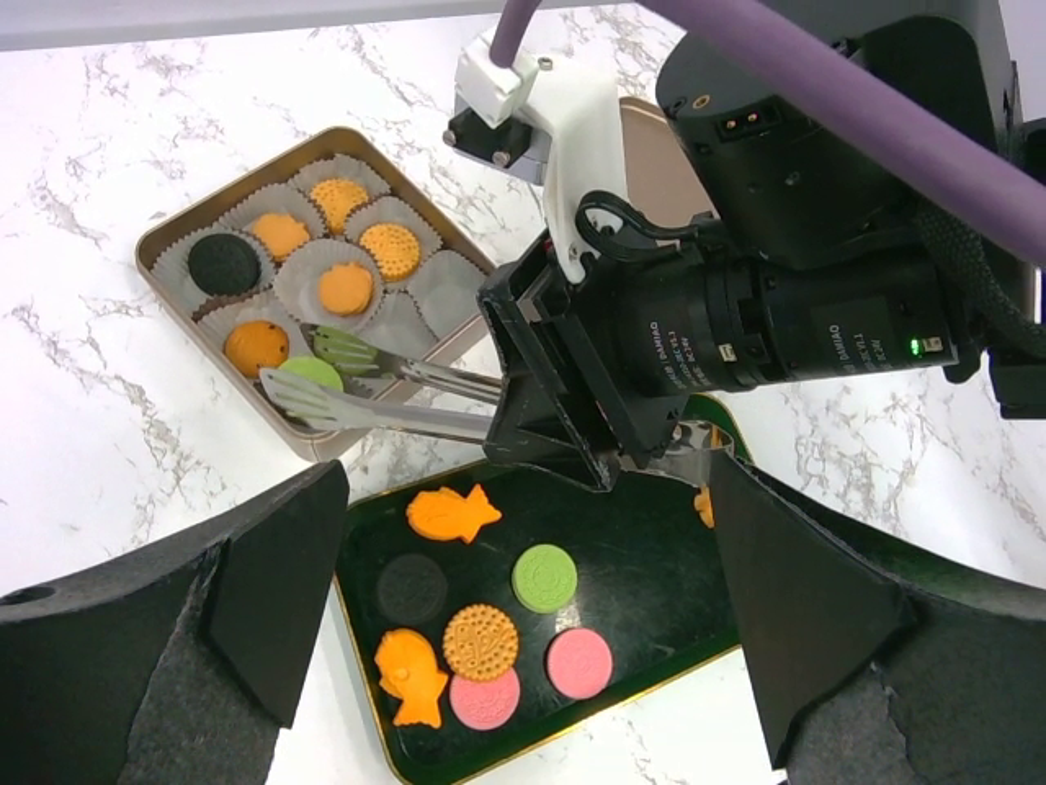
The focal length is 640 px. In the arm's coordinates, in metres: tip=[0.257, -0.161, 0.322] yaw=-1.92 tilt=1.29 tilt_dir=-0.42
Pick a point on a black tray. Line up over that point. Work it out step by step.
Black tray: pixel (654, 540)
Where the gripper would land: (436, 597)
Gap right in the image ≈ 0.159 m
Gap up in the image ≈ 0.044 m
Image right, in the arm's axes = (cos(yaw), sin(yaw)) = (cos(-1.92), sin(-1.92)) = (-0.342, -0.940)
Image up, in the arm's axes = (-sin(yaw), cos(yaw)) = (0.940, -0.342)
Move = gap right × image right + gap up × image up = 0.159 × (-0.342, -0.940) + 0.044 × (0.940, -0.342) = (-0.013, -0.165) m
Goal = tip + move = (0.257, -0.161) + (-0.013, -0.165) = (0.244, -0.326) m
Length of the move = √((-0.013)² + (-0.165)²) = 0.166 m
Lined up before moving (within 0.02 m)? 0.166 ≥ 0.02, so no
